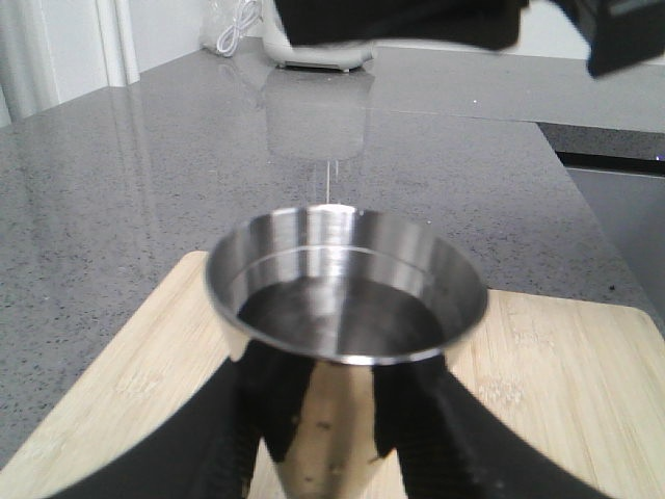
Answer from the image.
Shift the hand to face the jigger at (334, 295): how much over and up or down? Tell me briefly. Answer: About 0.1 cm to the right and 2.1 cm up.
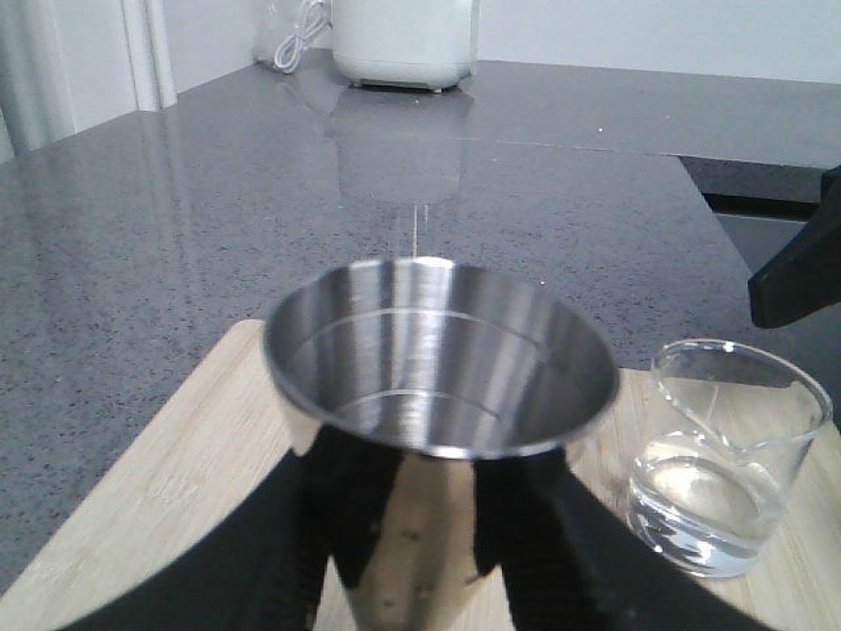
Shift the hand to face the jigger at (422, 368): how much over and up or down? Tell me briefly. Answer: About 0.1 cm to the right and 1.8 cm up.
